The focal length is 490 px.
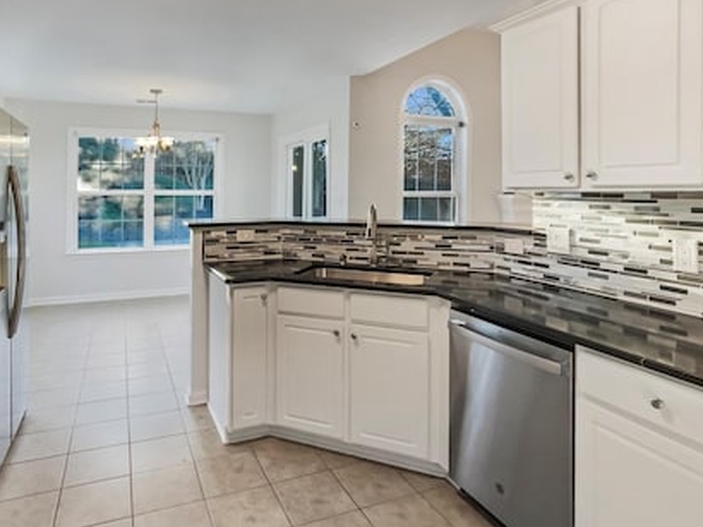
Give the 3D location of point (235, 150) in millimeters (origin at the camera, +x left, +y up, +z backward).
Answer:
(1676, 1622, -6764)

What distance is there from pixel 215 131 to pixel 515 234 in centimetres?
508

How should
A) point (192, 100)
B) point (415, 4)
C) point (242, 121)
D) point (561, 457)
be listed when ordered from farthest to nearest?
point (242, 121) > point (192, 100) > point (415, 4) > point (561, 457)

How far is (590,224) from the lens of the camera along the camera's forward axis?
2.39 m

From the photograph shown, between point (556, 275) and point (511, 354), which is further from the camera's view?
point (556, 275)

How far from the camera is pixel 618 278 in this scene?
7.45 feet

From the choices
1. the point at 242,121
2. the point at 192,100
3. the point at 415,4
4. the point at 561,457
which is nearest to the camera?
the point at 561,457

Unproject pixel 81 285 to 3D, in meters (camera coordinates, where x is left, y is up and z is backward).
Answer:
(3.48, -0.29, -5.93)

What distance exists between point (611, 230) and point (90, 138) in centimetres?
596

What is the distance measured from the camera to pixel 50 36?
325 centimetres

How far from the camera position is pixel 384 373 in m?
2.46

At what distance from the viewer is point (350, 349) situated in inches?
99.1

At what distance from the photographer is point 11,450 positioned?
247 cm

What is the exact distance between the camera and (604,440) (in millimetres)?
1665

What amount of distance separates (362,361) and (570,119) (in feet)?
4.70

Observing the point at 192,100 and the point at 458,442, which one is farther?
the point at 192,100

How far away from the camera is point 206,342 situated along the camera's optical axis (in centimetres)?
314

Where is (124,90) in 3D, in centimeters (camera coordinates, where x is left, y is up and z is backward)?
(252, 191, -506)

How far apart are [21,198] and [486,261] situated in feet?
8.43

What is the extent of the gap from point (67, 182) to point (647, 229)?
6052 mm

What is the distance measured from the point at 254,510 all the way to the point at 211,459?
1.65 feet

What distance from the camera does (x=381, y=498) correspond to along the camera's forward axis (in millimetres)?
2310

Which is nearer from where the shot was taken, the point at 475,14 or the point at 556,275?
the point at 556,275
